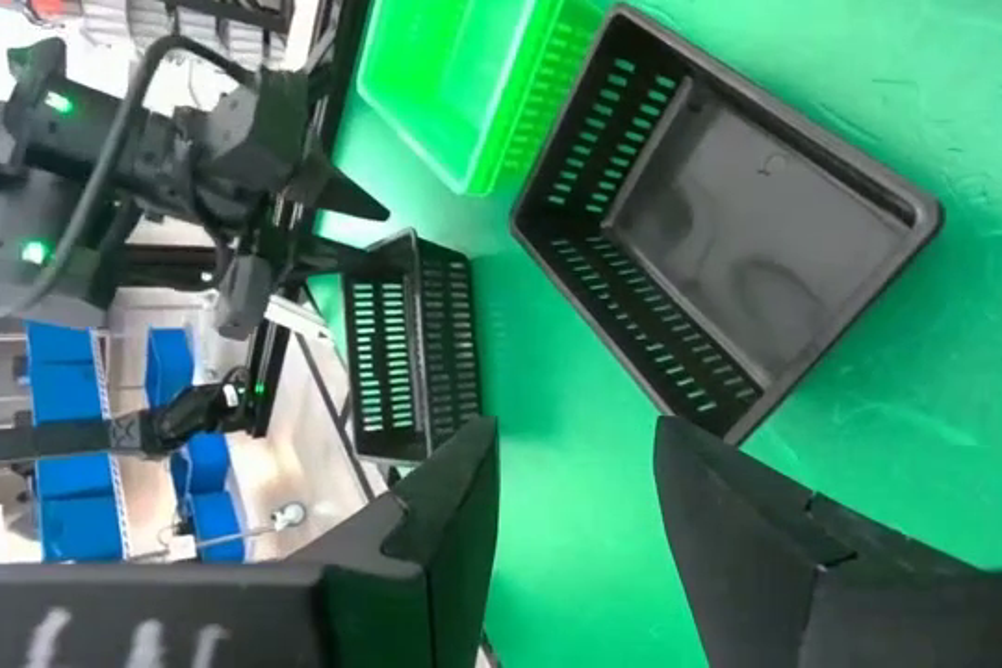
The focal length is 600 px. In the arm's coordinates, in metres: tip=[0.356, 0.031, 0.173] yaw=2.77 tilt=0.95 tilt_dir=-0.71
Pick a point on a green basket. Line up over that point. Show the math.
Green basket: at (472, 62)
Spot straight below the gripper: (936, 367)
Gap right in the picture ≈ -0.268 m
Gap up in the picture ≈ 0.178 m
Picture right, in the arm's axes = (cos(yaw), sin(yaw)) = (cos(2.77), sin(2.77)) = (-0.932, 0.363)
Picture up, in the arm's axes = (-sin(yaw), cos(yaw)) = (-0.363, -0.932)
Move = gap right × picture right + gap up × picture up = -0.268 × (-0.932, 0.363) + 0.178 × (-0.363, -0.932) = (0.185, -0.263) m
Target = tip + move = (0.356, 0.031) + (0.185, -0.263) = (0.541, -0.232) m
Distance to move = √(0.185² + (-0.263)²) = 0.322 m
Lined up before moving (within 0.02 m)? 0.322 ≥ 0.02, so no
